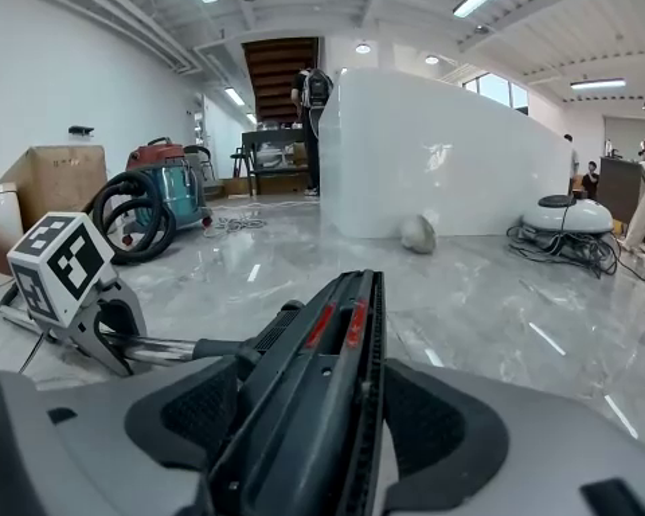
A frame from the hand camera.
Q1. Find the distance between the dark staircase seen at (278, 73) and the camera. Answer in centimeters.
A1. 311.2

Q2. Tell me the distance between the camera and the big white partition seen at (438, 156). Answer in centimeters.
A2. 61.7

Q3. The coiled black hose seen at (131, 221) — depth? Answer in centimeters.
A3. 72.3

